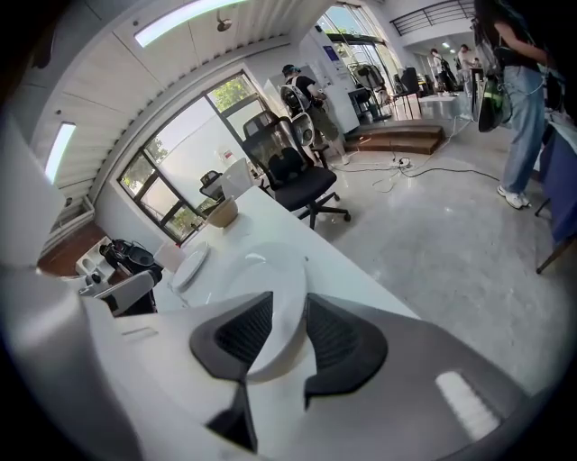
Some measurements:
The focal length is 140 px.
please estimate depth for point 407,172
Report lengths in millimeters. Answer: 1121 millimeters.
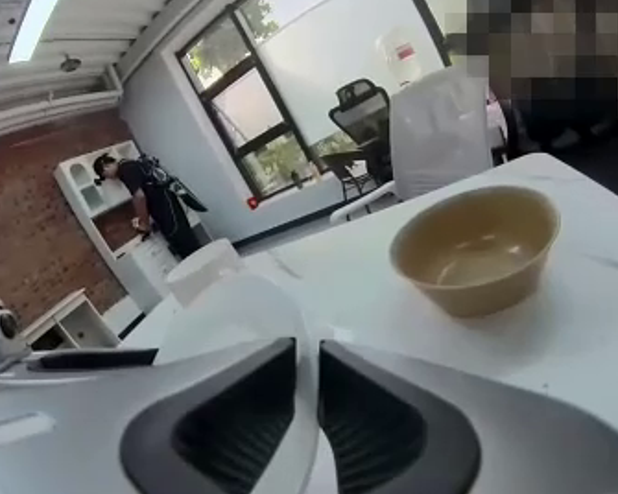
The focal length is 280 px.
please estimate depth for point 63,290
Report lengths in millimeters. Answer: 2258 millimeters.
